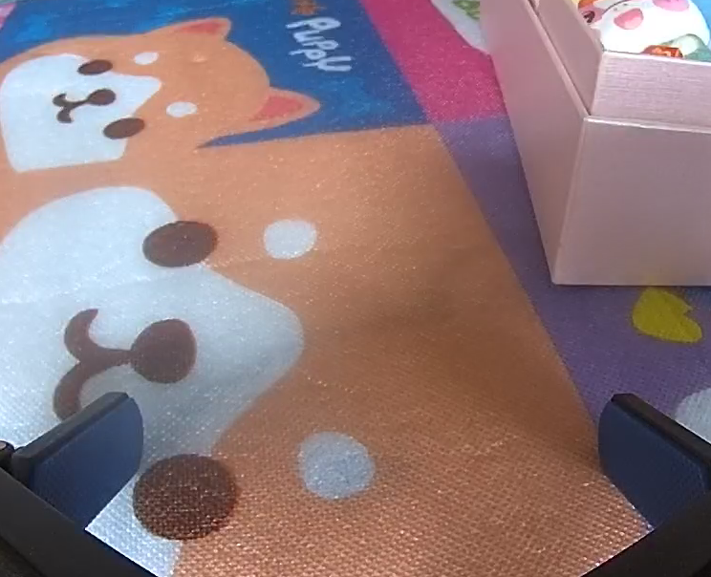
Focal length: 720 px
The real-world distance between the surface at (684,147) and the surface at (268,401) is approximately 4.6 in.
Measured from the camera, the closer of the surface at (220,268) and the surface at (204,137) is the surface at (220,268).
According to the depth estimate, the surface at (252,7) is 13.8 in from the camera.
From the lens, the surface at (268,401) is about 6.5 in away.
